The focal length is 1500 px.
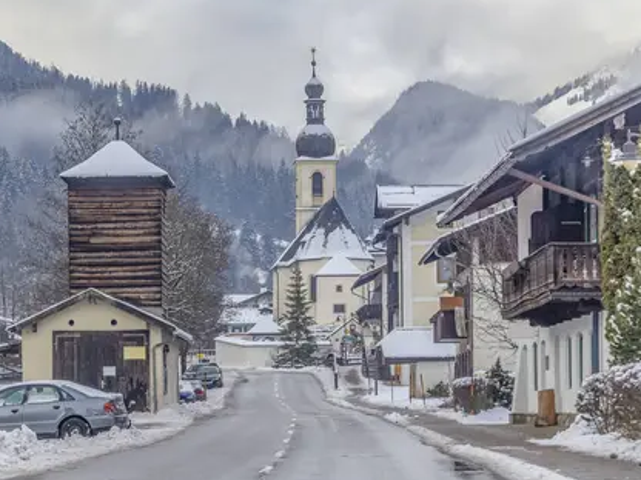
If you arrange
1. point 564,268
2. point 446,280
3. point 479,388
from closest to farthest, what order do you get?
1. point 564,268
2. point 479,388
3. point 446,280

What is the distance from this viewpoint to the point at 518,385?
49498mm

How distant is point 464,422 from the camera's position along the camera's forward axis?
48.4m

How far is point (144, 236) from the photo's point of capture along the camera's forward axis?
62.6 meters

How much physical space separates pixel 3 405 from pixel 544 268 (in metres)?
13.6

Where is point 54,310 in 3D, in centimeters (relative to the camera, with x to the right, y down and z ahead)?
(-1003, 265, 5653)

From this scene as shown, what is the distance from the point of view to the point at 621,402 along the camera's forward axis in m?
27.4

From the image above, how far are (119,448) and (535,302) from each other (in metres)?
11.9

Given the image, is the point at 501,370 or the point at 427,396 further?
the point at 427,396

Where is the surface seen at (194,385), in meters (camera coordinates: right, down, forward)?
(-6.46, 7.49, 77.23)

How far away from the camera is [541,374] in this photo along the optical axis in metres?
47.4

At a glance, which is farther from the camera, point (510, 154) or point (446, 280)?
point (446, 280)

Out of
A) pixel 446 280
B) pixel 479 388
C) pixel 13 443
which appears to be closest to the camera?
pixel 13 443

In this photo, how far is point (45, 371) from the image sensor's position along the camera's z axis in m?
56.7

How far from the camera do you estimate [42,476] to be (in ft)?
76.8

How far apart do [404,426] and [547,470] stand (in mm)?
22844

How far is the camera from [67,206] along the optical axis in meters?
66.6

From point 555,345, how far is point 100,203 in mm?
24027

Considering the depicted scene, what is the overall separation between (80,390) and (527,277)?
1246 cm

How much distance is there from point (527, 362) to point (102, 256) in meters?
20.6

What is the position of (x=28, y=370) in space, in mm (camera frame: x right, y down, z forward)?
(-11029, 4920, 56572)

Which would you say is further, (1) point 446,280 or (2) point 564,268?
(1) point 446,280

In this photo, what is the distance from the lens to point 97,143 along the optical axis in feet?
233
